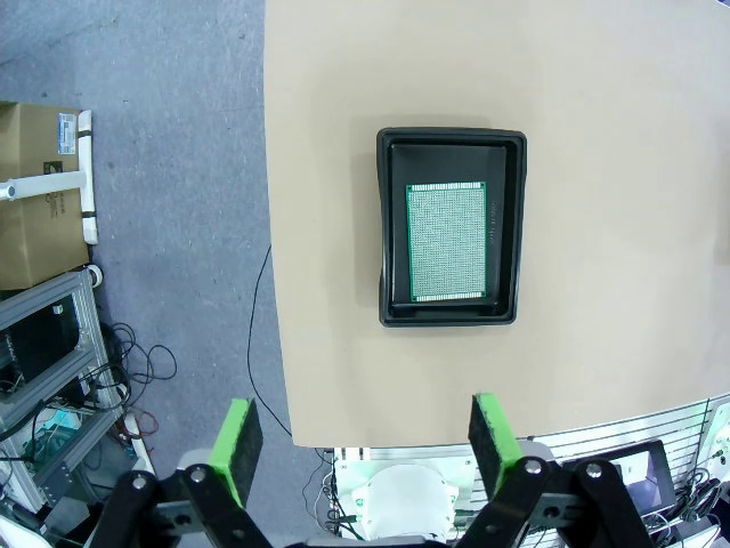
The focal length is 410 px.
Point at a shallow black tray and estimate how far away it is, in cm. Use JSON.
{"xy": [414, 154], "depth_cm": 38.1}
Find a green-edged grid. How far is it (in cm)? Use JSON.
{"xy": [447, 211], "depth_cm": 39.7}
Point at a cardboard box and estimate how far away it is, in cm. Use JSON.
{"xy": [41, 239], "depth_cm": 103.2}
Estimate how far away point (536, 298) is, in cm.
42.3
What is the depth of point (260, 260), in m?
1.294
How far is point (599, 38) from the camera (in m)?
0.342
